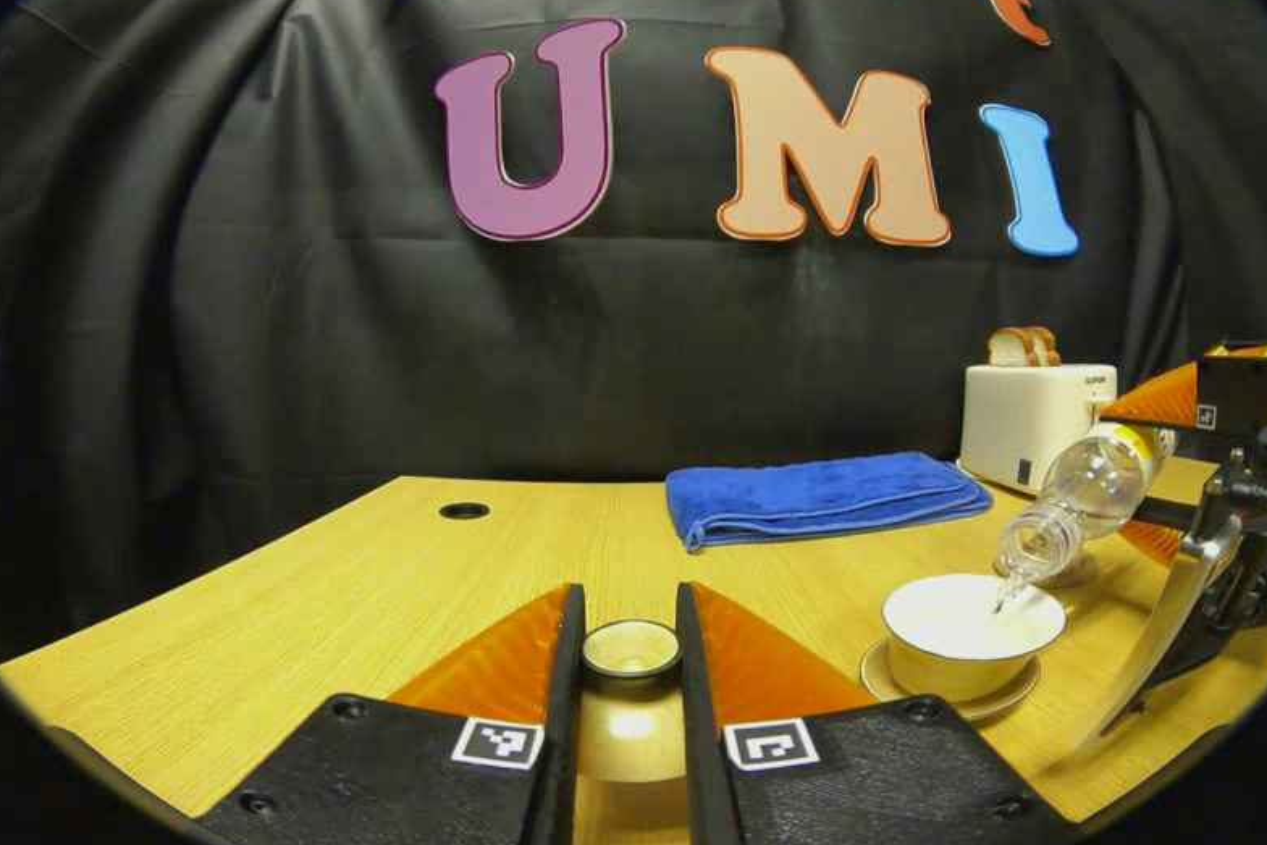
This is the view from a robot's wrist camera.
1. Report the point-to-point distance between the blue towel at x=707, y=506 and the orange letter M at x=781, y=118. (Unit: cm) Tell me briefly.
~52.2 cm
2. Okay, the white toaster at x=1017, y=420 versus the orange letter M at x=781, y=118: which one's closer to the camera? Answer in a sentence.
That's the white toaster.
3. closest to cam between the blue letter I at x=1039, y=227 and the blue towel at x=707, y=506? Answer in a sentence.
The blue towel is closer to the camera.
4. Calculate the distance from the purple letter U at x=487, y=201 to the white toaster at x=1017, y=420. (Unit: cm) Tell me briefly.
Around 69.1 cm, point to point.
